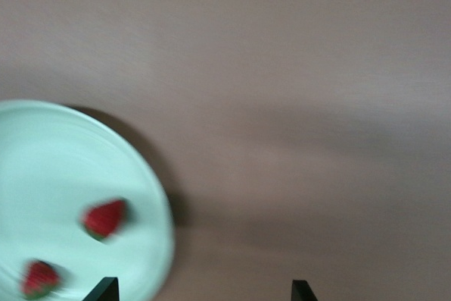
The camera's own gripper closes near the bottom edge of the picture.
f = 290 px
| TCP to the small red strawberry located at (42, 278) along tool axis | 9.8 cm |
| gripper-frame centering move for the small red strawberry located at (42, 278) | 15.5 cm to the left and 3.1 cm down |
